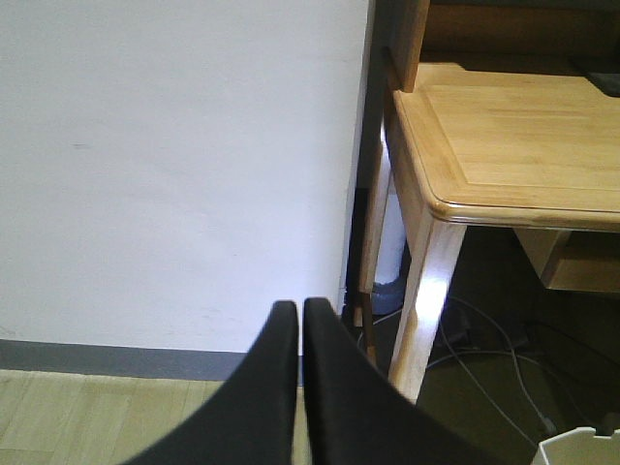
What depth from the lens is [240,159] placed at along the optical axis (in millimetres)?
799

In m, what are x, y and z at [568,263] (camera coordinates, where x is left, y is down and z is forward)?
(-0.296, 0.057, 0.534)

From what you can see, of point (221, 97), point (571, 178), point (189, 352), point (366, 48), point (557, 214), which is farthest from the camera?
point (189, 352)

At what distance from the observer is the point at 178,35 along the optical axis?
68.4 cm

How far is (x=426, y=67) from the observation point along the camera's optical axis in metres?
0.823

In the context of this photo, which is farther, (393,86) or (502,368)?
(502,368)

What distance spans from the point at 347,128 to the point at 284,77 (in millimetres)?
127

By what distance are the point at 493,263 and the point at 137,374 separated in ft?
3.639

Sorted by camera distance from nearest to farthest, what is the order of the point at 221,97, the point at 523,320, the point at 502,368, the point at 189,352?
1. the point at 221,97
2. the point at 189,352
3. the point at 502,368
4. the point at 523,320

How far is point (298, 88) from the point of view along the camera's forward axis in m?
0.724

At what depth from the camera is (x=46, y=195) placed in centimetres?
85.7

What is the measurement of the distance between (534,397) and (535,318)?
0.894 feet

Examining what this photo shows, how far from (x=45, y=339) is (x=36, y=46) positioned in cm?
67.8

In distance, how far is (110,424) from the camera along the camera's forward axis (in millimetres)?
1035

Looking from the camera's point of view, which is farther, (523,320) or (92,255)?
(523,320)

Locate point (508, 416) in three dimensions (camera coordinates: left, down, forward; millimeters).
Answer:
(-483, 474, 1124)

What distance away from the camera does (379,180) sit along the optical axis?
103.5 centimetres

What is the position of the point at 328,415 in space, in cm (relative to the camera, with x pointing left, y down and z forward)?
(-0.4, 3.0, 7.0)

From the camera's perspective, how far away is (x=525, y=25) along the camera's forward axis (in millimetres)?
865

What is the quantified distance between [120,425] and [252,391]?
1.116m

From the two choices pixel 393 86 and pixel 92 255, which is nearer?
pixel 393 86

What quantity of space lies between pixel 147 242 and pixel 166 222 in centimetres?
6.4

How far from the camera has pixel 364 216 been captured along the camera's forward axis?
1.160m
